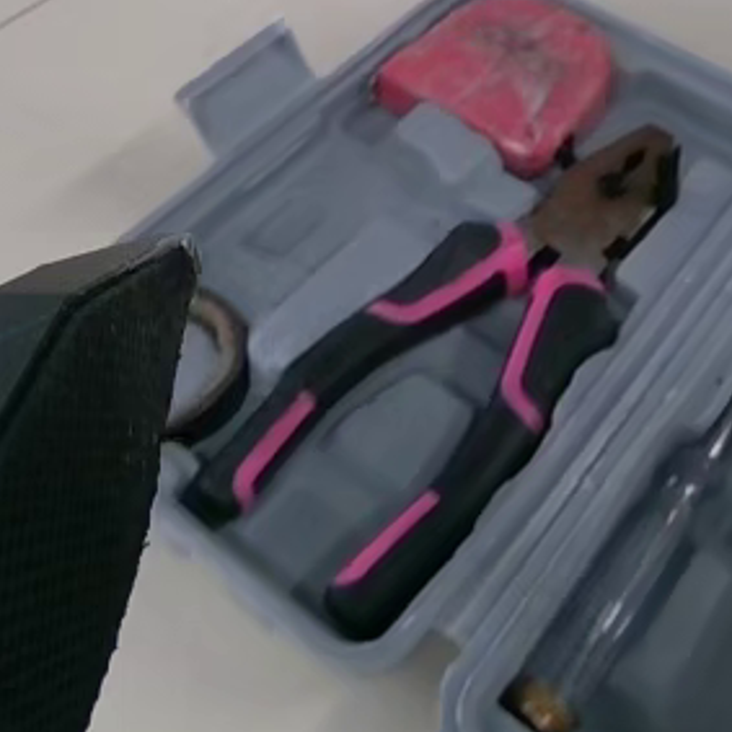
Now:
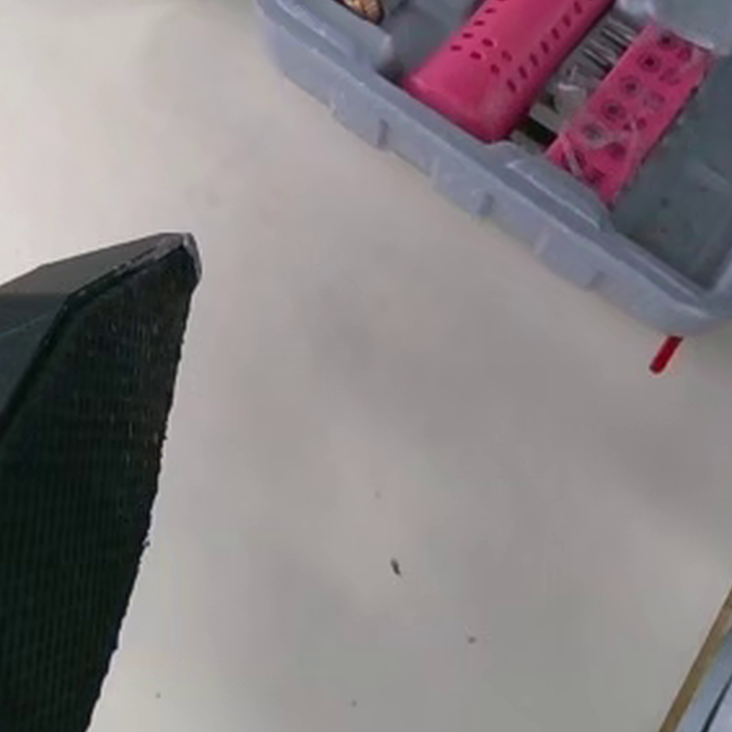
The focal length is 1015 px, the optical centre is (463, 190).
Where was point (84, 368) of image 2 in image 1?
on the gripper
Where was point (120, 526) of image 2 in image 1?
on the gripper
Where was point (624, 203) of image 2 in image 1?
out of view
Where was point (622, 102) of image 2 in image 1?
out of view
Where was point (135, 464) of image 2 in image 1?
on the gripper
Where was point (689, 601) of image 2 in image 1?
out of view
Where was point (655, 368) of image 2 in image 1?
out of view
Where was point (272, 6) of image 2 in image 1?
out of view
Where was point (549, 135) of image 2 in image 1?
out of view
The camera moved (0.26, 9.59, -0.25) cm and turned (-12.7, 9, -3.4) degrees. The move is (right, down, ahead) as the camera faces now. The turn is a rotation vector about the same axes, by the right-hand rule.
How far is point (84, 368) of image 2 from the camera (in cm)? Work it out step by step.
In image 1: it moves with the camera, so can't triangulate
Estimated depth: about 7.3 cm
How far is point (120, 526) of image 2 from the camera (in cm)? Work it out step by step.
In image 1: it moves with the camera, so can't triangulate
Estimated depth: about 8.0 cm
